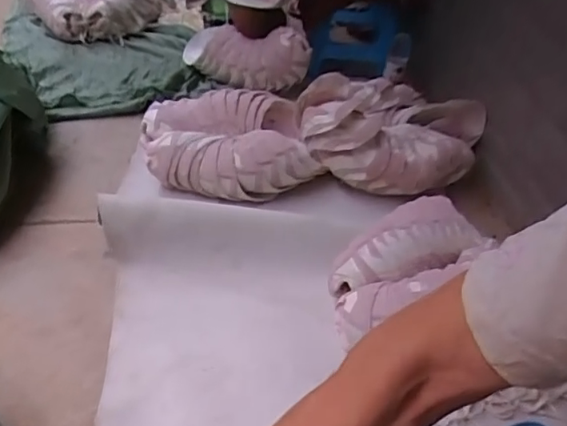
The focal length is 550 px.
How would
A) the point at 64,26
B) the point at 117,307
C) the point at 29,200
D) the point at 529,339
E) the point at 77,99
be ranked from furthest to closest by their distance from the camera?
the point at 64,26 → the point at 77,99 → the point at 29,200 → the point at 117,307 → the point at 529,339

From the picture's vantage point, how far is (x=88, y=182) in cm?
139.2

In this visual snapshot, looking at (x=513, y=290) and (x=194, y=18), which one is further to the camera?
(x=194, y=18)

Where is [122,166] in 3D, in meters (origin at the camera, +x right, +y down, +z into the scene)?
(-0.423, -0.121, 1.459)

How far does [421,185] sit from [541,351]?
1092 mm

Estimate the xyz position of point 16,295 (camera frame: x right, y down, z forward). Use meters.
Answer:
(-0.511, 0.157, 1.063)

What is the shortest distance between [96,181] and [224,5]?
84.2 centimetres

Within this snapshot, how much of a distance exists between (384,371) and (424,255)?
28.16 inches

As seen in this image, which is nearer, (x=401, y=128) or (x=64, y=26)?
(x=401, y=128)

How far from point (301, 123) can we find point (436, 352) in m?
1.145

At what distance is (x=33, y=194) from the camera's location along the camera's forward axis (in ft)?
4.217

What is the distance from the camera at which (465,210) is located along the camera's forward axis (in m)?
1.356

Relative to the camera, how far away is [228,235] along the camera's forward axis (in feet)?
3.609

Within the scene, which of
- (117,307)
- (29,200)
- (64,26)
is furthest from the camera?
(64,26)

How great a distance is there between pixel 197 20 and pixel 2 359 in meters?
1.485

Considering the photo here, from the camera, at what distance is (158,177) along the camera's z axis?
129.2 cm

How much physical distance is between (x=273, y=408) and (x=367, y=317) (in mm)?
216

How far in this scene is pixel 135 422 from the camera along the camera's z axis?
33.50 inches

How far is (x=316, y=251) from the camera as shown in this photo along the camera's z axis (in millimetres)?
1102

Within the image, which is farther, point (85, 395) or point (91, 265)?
point (91, 265)

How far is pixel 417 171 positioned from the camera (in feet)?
4.289

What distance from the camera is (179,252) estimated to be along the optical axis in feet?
3.577

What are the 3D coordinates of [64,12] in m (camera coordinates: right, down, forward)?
(-0.809, -0.740, 2.048)
